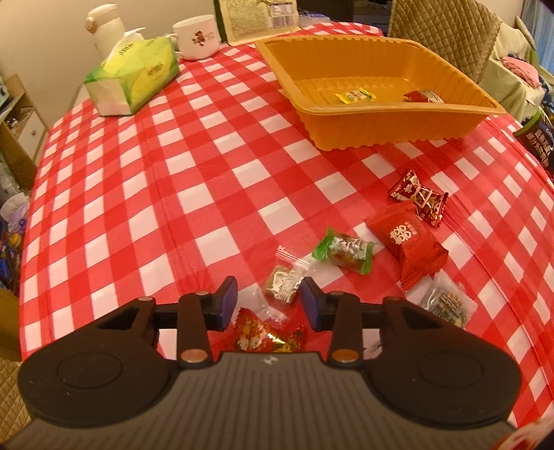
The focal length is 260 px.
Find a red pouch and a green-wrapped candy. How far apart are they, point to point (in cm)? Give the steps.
Red pouch: at (407, 245), depth: about 15.9 cm
Green-wrapped candy: at (344, 251), depth: about 17.1 cm
Gap across the image: about 4.3 cm
Depth gap = 17.1 - 15.9 = 1.2 cm
Distance = sqrt(gap across the image^2 + depth gap^2) = sqrt(4.3^2 + 1.2^2) = 4.5 cm
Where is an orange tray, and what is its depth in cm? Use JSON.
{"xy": [381, 127], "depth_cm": 21.5}
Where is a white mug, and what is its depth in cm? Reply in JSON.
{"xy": [197, 37], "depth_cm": 38.0}
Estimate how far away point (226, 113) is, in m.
0.297
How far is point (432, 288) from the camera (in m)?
0.143
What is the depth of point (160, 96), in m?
0.347
